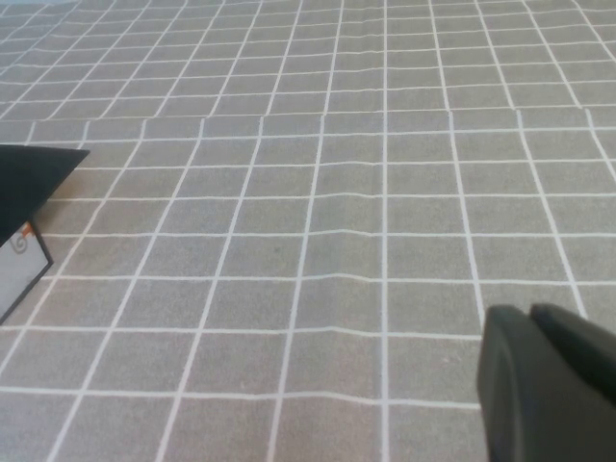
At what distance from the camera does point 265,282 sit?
333 millimetres

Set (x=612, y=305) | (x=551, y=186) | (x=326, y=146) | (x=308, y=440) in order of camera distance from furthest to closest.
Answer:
(x=326, y=146) → (x=551, y=186) → (x=612, y=305) → (x=308, y=440)

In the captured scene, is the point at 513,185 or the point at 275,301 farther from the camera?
the point at 513,185

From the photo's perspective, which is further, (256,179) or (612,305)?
(256,179)

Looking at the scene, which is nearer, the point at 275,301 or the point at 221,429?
the point at 221,429

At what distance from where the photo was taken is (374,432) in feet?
0.83

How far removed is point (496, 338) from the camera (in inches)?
4.35

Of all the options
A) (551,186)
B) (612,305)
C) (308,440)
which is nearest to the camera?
(308,440)

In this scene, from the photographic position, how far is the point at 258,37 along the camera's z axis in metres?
0.64

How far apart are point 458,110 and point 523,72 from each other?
0.294 feet

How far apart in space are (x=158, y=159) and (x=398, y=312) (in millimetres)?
239

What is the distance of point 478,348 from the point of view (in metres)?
0.29

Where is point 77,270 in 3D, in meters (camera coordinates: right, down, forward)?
(-0.138, 0.017, 0.355)

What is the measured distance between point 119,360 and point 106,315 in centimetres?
3.6

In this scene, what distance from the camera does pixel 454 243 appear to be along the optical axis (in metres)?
0.35

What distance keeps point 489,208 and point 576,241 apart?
5.4 centimetres

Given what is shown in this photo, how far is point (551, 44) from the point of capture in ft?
1.83

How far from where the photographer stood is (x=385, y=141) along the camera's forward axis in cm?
44.4

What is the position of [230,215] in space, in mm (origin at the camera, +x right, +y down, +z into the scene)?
(-50, -19, 387)

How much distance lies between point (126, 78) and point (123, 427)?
0.41 meters

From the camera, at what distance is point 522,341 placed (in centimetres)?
9.8

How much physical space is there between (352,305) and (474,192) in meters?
0.13

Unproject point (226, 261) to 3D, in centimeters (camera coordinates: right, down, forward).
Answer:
(-4.8, 1.1, 35.0)
